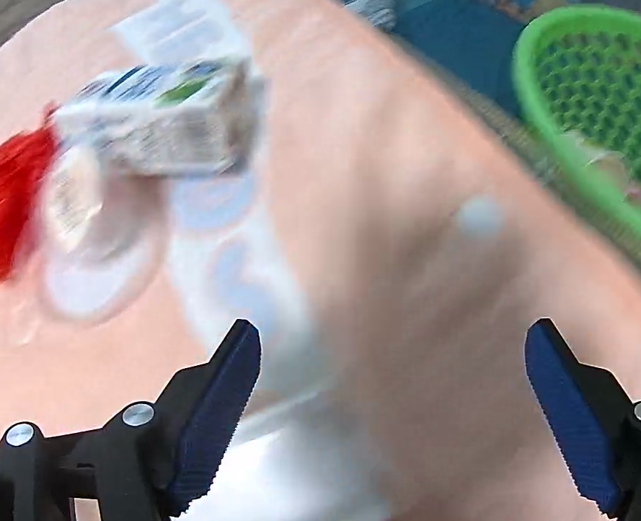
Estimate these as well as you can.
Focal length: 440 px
Camera-to-pixel column 170, row 221 range, in centimeters? A rough figure will do. Answer: about 24 cm
How far is pixel column 103, row 67 to pixel column 229, row 265, in centimeters? A rough figure will do. Answer: about 23 cm
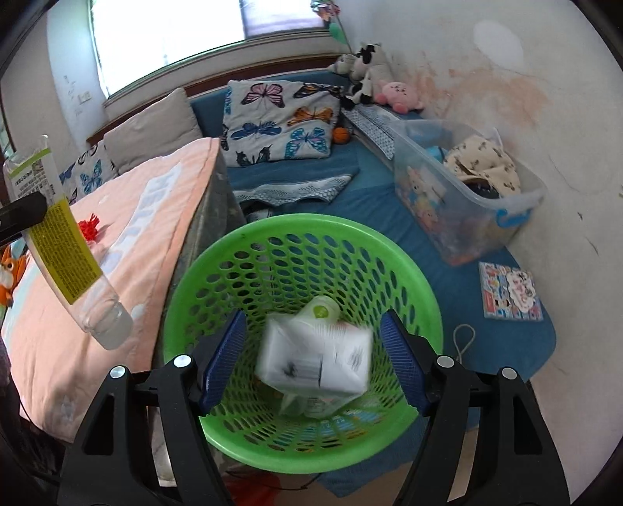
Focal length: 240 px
Camera-to-pixel column 243, row 243 range, in centimeters? A rough figure will do. Answer: about 28 cm
How far is pixel column 156, row 202 to pixel column 382, row 185, in centimeters? A rough figure will do. Answer: about 72 cm
